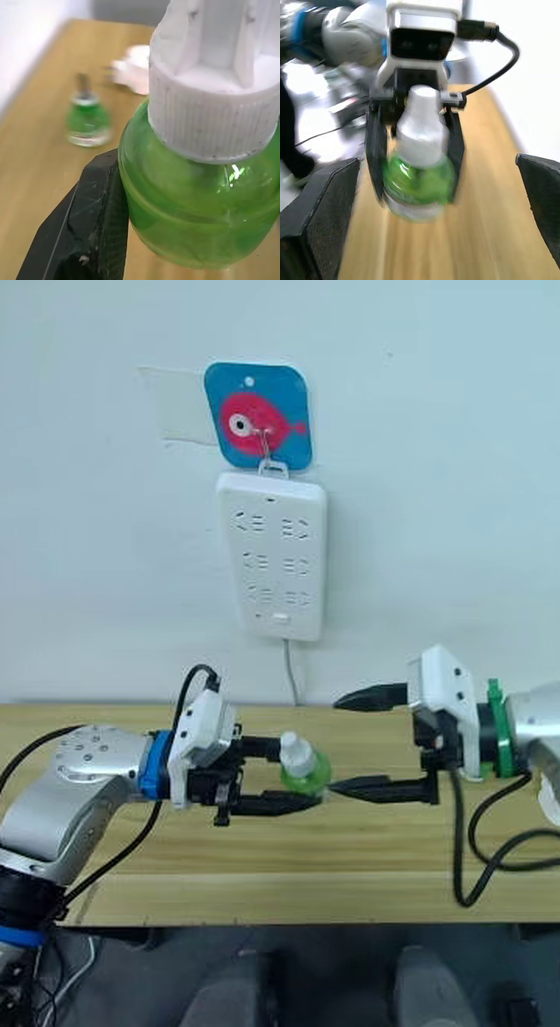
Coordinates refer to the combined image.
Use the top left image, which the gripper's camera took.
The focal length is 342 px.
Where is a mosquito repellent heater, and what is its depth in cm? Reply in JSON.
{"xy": [130, 70], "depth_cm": 42.4}
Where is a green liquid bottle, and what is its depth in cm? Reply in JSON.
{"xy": [207, 192], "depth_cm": 6.7}
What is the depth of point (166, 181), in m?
0.069
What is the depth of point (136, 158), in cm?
7.3
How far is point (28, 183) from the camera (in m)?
0.316
